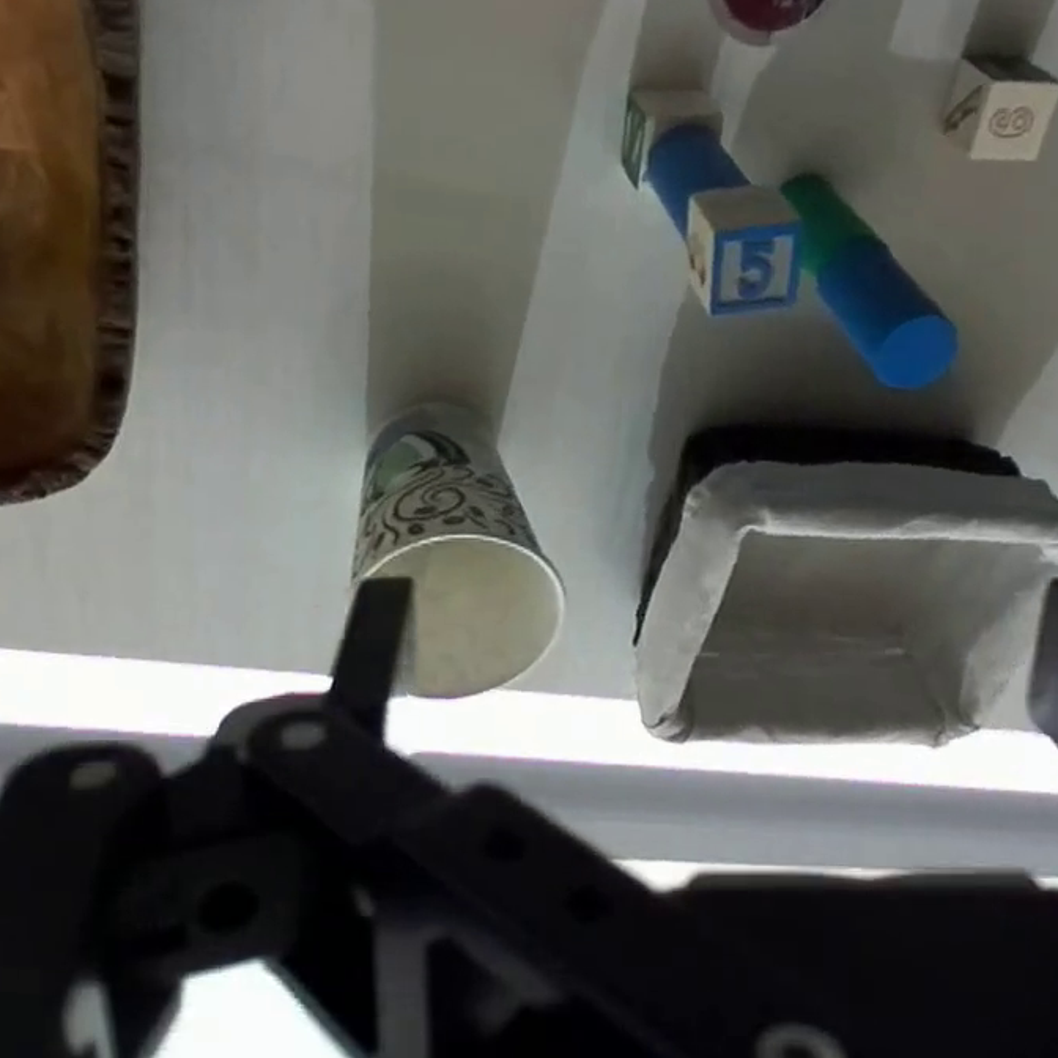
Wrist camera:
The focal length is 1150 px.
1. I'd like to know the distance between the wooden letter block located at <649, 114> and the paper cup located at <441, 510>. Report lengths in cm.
Roughly 16.6 centimetres in a straight line.
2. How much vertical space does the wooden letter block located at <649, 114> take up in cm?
It's 2.9 centimetres tall.
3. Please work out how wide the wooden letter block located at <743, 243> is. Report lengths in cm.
It's about 3.4 centimetres across.
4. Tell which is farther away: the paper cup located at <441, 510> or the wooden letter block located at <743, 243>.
The paper cup is further away.
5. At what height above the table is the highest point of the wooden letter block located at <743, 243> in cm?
Its top is 12.1 centimetres up.
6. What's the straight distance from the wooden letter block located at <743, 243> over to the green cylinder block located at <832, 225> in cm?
Best guess: 10.3 centimetres.
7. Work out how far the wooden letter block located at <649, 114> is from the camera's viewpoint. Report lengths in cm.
42.7 centimetres, roughly.
